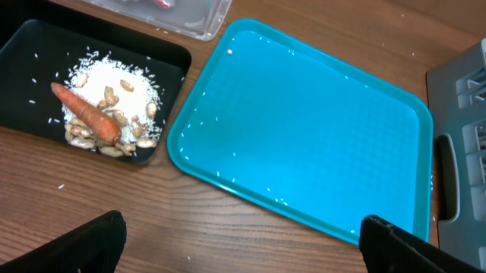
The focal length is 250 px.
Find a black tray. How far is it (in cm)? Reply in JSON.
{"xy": [56, 30], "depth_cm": 36.8}
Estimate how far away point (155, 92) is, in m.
0.366
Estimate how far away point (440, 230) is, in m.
0.389
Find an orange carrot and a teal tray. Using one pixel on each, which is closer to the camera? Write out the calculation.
Orange carrot: at (103, 125), depth: about 29.8 cm
Teal tray: at (299, 133), depth: about 39.6 cm
Depths: 29.8 < 39.6
Closer: orange carrot
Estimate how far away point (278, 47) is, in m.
0.449
